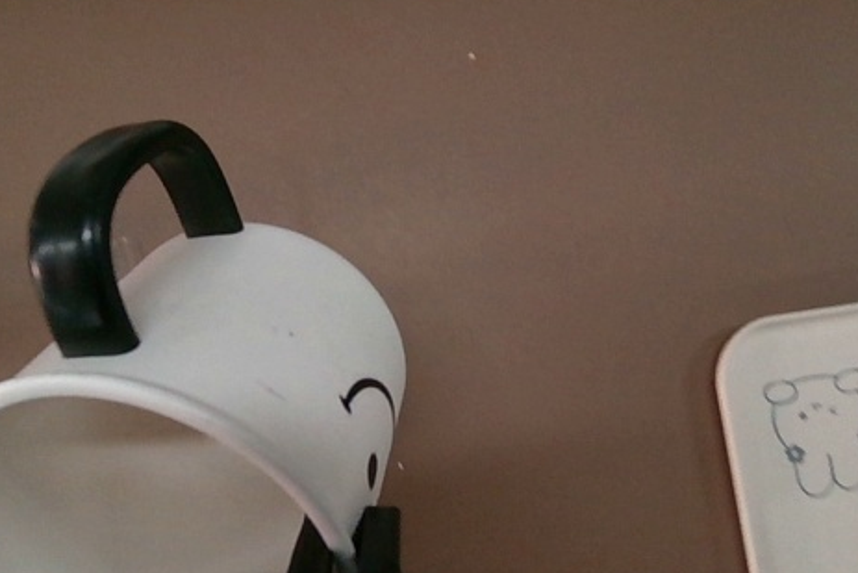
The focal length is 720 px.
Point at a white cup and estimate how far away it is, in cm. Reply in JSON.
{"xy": [147, 468], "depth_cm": 19.4}
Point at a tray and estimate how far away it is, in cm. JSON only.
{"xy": [851, 403], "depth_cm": 37.7}
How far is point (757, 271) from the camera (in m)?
0.384
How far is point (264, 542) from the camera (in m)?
0.196
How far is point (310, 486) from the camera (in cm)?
13.2
